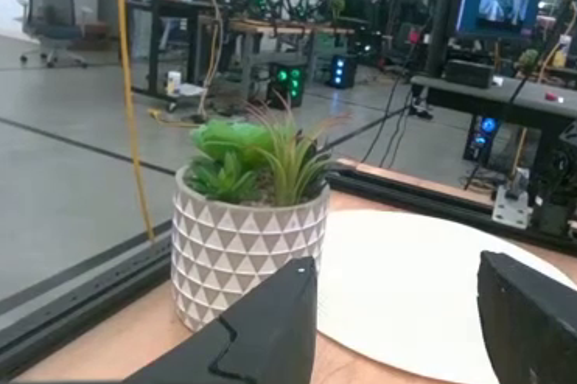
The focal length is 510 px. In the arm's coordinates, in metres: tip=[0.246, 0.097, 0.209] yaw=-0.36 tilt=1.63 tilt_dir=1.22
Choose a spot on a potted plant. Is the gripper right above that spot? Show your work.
Potted plant: pixel (251, 199)
Going straight down, the gripper lands: below the picture
Offset right in the picture ≈ -0.074 m
Offset up in the picture ≈ 0.288 m
Picture right, in the arm's axes = (cos(yaw), sin(yaw)) = (cos(-0.36), sin(-0.36)) = (0.936, -0.352)
Picture up, in the arm's axes = (-sin(yaw), cos(yaw)) = (0.352, 0.936)
Move = offset right × picture right + offset up × picture up = -0.074 × (0.936, -0.352) + 0.288 × (0.352, 0.936) = (0.032, 0.296) m
Target = tip + move = (0.246, 0.097) + (0.032, 0.296) = (0.278, 0.393) m
Length of the move = √(0.032² + 0.296²) = 0.298 m
Lined up (within 0.02 m)? 0.298 ≥ 0.02, so no
